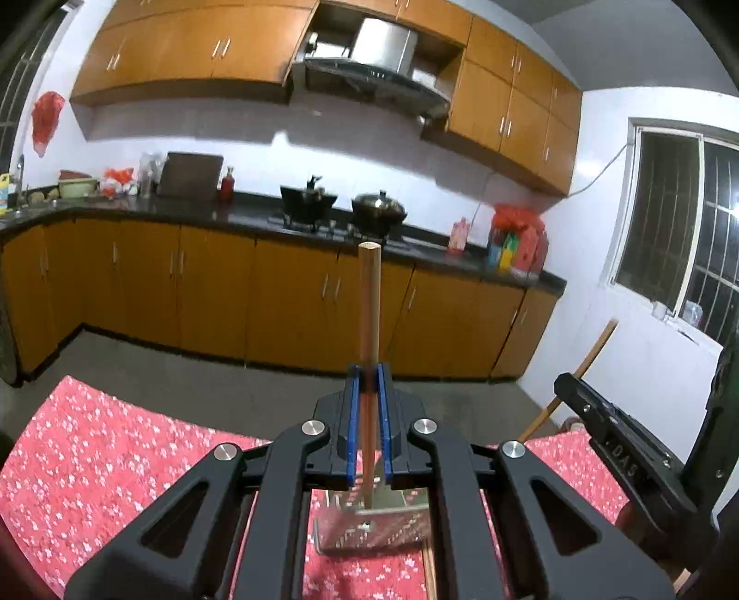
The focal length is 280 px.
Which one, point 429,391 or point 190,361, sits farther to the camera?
point 429,391

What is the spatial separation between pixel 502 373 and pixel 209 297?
1.88 m

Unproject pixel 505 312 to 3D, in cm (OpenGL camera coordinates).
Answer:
(83.5, -7.7, -160.2)

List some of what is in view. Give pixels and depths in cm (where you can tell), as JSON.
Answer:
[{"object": "perforated metal utensil holder", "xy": [398, 526], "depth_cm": 19.6}, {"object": "red tablecloth", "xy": [92, 460]}, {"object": "upright wooden chopstick", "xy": [370, 299]}, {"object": "counter", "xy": [185, 216], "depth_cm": 103.6}]

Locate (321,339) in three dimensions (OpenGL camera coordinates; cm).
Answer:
(-23.7, -19.6, -140.3)

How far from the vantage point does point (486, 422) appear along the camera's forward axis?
1430 mm

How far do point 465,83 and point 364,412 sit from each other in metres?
1.79

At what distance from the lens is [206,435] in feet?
1.04

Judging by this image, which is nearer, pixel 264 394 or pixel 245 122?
pixel 264 394

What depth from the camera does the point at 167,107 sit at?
1.18m

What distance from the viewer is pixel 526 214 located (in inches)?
71.62

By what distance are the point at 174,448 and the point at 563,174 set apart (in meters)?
2.37

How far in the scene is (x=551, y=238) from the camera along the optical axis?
5.887 feet

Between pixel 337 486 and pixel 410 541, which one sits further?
pixel 410 541

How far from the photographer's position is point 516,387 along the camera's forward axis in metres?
1.86

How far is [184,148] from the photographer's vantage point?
4.376 ft

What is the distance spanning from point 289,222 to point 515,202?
1716 mm

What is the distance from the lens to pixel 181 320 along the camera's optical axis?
1197 millimetres
